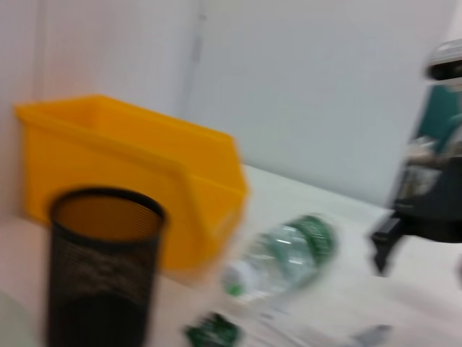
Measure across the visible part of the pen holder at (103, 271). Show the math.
Real size ≈ 7.0 cm
Edges: (49, 266), (156, 270)
Size in pixels = √((156 − 49)² + (270 − 266)²) = 107 px
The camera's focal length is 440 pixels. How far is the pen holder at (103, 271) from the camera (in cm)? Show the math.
Depth = focal length × real size / size in pixels = 440 × 7.0 / 107 = 28.8 cm
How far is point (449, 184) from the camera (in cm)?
29.8
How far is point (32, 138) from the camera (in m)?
0.44
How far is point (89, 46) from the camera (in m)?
0.52
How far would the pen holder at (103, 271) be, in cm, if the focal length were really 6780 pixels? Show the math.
Depth = focal length × real size / size in pixels = 6780 × 7.0 / 107 = 443.6 cm
